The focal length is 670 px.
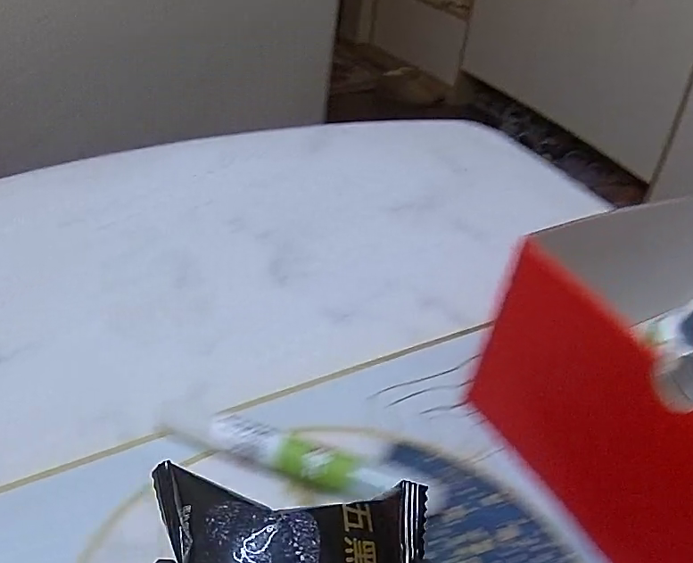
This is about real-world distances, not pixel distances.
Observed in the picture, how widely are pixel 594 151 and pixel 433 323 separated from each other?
2.17 m

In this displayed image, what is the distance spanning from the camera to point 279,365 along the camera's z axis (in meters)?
0.36

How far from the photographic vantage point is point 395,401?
13.97 inches

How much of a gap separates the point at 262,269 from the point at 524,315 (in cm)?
18.5

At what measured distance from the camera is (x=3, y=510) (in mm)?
262

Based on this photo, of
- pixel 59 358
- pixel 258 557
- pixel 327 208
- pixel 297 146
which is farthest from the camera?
pixel 297 146

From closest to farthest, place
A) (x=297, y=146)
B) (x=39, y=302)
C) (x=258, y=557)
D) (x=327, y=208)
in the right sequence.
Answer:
(x=258, y=557) → (x=39, y=302) → (x=327, y=208) → (x=297, y=146)

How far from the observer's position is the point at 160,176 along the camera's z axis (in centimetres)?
51.1

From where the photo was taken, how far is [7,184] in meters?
0.48

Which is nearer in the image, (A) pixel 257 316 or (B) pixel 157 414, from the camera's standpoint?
(B) pixel 157 414

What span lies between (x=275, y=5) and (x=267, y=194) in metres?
0.89

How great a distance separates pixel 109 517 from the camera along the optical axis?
27.1 centimetres

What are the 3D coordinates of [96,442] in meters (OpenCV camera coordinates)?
(-0.122, 0.076, 0.302)

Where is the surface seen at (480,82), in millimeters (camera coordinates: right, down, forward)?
(570, -861, 2734)

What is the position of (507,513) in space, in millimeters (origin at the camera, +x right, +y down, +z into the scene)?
(80, 110, 305)

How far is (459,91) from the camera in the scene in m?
2.76

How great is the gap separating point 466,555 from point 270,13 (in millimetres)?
1190

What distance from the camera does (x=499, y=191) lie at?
22.63 inches

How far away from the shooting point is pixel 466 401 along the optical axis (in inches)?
14.18

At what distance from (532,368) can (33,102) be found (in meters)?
1.05

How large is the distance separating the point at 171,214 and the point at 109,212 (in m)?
0.05

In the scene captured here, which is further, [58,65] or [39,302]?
[58,65]

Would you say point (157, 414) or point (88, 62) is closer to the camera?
point (157, 414)
